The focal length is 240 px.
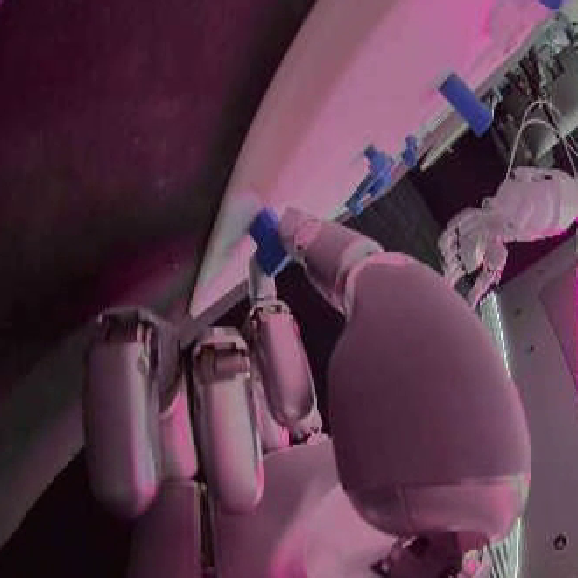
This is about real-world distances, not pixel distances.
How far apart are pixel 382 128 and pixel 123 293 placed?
150 mm

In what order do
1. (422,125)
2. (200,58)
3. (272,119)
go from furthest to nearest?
(422,125), (272,119), (200,58)

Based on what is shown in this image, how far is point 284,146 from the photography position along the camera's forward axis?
79 millimetres

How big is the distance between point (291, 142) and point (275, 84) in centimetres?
1.7

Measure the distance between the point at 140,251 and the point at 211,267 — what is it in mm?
49

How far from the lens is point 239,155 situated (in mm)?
87

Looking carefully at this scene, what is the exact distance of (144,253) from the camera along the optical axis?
0.289ft

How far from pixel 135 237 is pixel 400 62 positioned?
110mm

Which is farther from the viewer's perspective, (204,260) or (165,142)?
(204,260)

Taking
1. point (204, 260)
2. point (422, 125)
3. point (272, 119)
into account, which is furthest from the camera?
point (422, 125)

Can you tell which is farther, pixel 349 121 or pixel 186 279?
pixel 186 279

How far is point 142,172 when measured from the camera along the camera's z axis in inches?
2.38

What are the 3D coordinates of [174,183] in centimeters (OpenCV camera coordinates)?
(-4.0, -2.9, 7.4)

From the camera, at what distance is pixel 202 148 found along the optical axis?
0.072 meters

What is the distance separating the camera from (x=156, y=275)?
107mm

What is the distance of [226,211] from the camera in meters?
0.100

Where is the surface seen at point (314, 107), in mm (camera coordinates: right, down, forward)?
(7, -46, 67)

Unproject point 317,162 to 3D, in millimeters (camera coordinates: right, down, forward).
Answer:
(12, -47, 102)

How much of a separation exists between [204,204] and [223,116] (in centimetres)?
3.6

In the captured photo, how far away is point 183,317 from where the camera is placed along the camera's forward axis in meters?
0.182

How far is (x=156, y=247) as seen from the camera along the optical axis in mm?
92

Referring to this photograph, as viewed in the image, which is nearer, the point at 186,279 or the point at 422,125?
the point at 186,279

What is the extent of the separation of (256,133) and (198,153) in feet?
0.069
